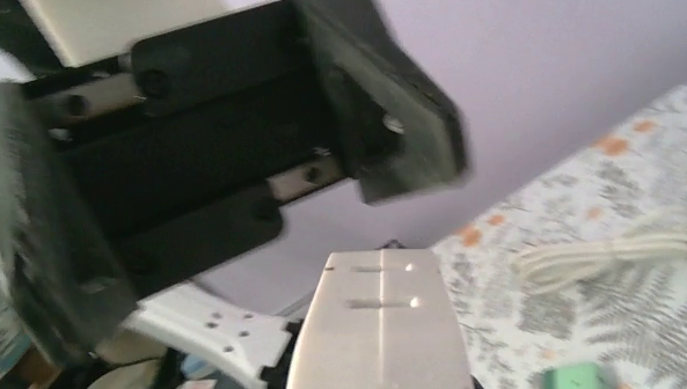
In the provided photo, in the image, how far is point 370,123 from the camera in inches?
5.87

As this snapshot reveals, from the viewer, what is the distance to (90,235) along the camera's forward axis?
0.132 m

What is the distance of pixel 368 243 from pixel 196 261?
60.7 cm

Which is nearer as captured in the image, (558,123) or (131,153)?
(131,153)

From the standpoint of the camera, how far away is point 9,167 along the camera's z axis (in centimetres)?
10.0

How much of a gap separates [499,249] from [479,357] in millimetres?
146

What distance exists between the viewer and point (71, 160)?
148mm

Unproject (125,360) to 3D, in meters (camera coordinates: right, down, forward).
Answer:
(-0.612, 0.470, 1.424)

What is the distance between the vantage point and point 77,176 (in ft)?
0.489

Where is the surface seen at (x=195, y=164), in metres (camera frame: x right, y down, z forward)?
(-0.045, -0.009, 0.159)

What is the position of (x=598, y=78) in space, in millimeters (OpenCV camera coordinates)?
(325, -149, 617)

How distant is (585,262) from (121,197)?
1.391 feet

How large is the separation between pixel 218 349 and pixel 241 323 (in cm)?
2.9

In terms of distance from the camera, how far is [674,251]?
0.404 metres

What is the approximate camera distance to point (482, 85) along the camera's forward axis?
24.71 inches

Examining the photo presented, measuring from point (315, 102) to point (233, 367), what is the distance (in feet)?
1.114

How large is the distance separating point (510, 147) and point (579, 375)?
365 mm

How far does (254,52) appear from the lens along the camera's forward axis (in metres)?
0.150

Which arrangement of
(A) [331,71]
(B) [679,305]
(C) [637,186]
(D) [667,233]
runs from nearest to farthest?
(A) [331,71] < (B) [679,305] < (D) [667,233] < (C) [637,186]

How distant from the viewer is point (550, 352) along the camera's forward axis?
1.412 ft

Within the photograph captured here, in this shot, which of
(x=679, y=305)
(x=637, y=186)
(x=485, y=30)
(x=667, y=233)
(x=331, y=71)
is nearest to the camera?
(x=331, y=71)

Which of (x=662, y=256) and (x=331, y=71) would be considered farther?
(x=662, y=256)

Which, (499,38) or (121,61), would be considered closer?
(121,61)
